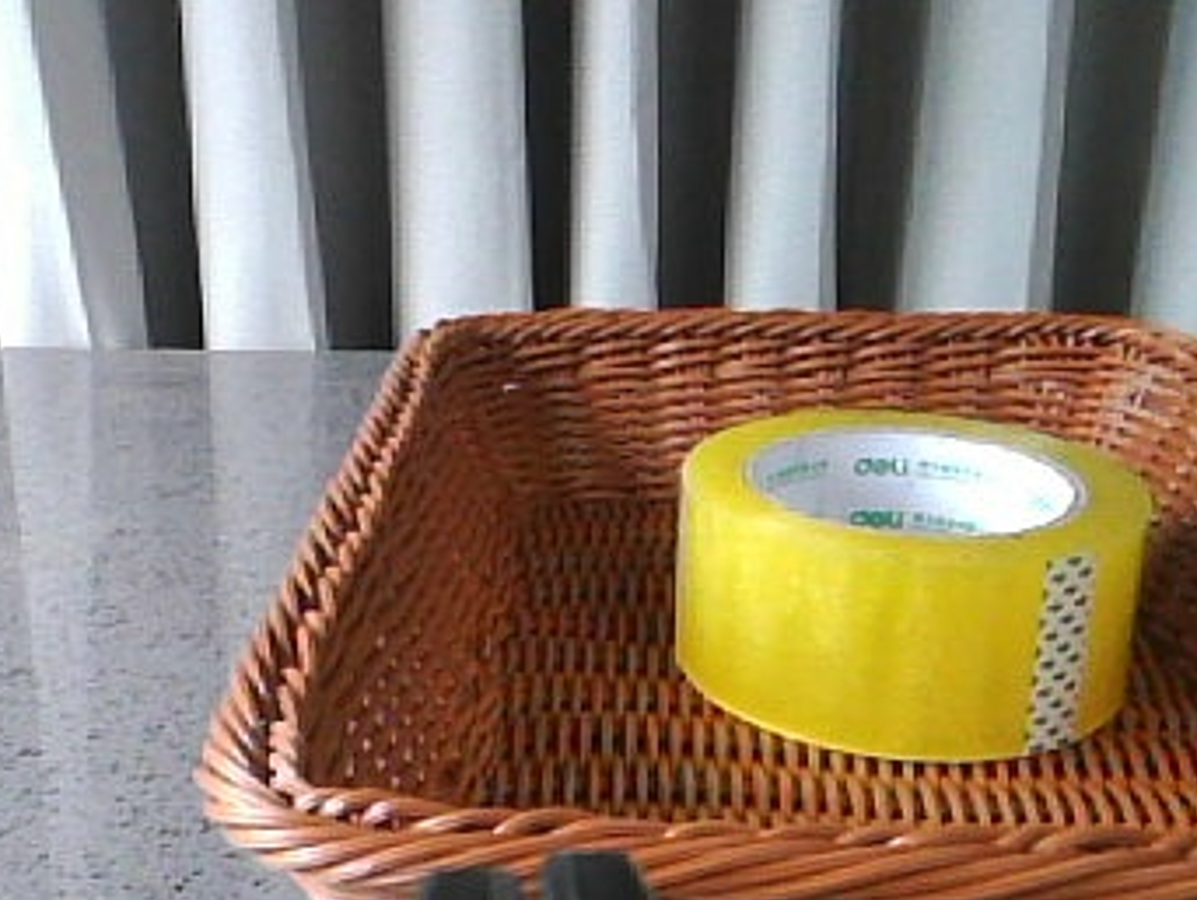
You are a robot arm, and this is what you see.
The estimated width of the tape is 10.4 centimetres.
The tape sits 36.9 centimetres from the camera.
